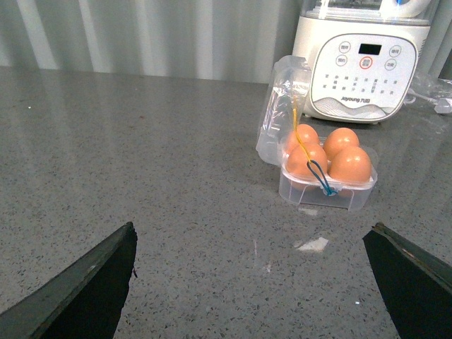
### the move, not forward, that aims the claw at the white kitchen appliance at x=360, y=46?
right by 19.7 cm, then up by 2.5 cm

### Determine if the end effector, advanced 20 cm along its pointing direction, would still be short of the white kitchen appliance at x=360, y=46. True or false?
true

